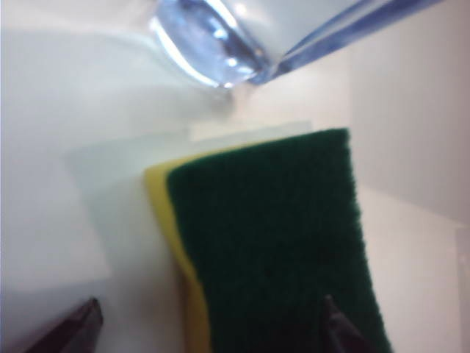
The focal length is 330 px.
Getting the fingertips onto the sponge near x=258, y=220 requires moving 14 mm right, 19 mm up and 18 mm forward.
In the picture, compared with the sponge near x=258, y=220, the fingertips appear lower.
